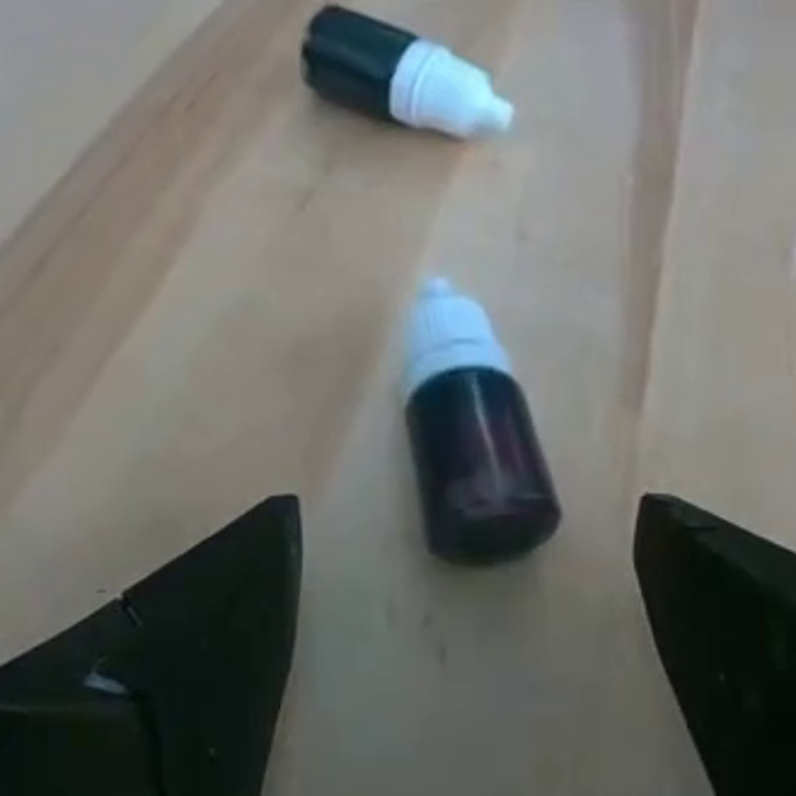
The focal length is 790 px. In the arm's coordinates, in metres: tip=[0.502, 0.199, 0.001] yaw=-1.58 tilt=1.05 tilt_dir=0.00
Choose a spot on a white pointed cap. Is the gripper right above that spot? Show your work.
White pointed cap: pixel (453, 339)
Where the gripper would land: (487, 535)
Gap right in the picture ≈ -0.004 m
Gap up in the picture ≈ 0.028 m
Picture right, in the arm's axes = (cos(yaw), sin(yaw)) = (cos(-1.58), sin(-1.58)) = (-0.009, -1.000)
Picture up, in the arm's axes = (-sin(yaw), cos(yaw)) = (1.000, -0.009)
Move = gap right × picture right + gap up × picture up = -0.004 × (-0.009, -1.000) + 0.028 × (1.000, -0.009) = (0.028, 0.004) m
New position = tip + move = (0.502, 0.199) + (0.028, 0.004) = (0.530, 0.203) m
Distance to move = √(0.028² + 0.004²) = 0.028 m
Lined up (within 0.02 m)? 0.028 ≥ 0.02, so no
